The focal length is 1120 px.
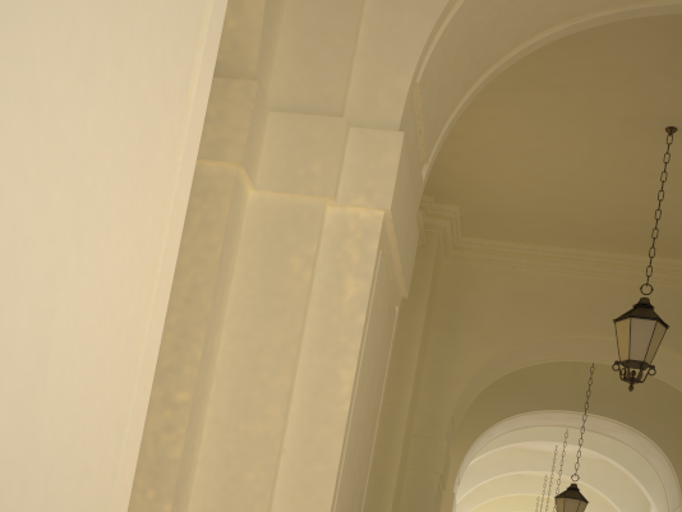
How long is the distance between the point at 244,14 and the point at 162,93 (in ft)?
11.8

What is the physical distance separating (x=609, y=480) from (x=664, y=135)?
17035 millimetres

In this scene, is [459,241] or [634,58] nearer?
[634,58]

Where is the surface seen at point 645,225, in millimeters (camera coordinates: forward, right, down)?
(13487, 3472, -302)

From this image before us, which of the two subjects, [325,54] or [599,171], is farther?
[599,171]

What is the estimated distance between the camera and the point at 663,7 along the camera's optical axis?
7660mm

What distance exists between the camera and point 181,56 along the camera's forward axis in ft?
8.50

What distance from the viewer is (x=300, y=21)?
6.33 meters

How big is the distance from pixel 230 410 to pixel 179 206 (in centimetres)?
311

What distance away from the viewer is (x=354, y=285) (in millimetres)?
5900

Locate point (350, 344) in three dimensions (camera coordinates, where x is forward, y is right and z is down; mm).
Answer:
(5795, 51, 447)

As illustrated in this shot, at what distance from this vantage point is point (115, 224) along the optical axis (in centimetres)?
228

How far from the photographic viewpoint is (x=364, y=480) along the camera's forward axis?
668cm

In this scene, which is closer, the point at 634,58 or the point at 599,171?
the point at 634,58

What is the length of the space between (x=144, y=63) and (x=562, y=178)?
10667 mm

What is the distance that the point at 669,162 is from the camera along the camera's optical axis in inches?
470

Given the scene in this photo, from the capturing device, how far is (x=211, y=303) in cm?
554

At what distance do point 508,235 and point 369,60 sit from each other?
8.40 meters

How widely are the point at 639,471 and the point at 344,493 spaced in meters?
18.5

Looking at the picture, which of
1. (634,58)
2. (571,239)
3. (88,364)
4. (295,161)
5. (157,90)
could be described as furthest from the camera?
(571,239)

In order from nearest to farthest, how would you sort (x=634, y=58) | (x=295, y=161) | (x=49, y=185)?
(x=49, y=185), (x=295, y=161), (x=634, y=58)

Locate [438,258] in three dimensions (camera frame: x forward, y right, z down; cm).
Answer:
(1434, 120, 5)

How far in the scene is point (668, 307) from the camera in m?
14.3
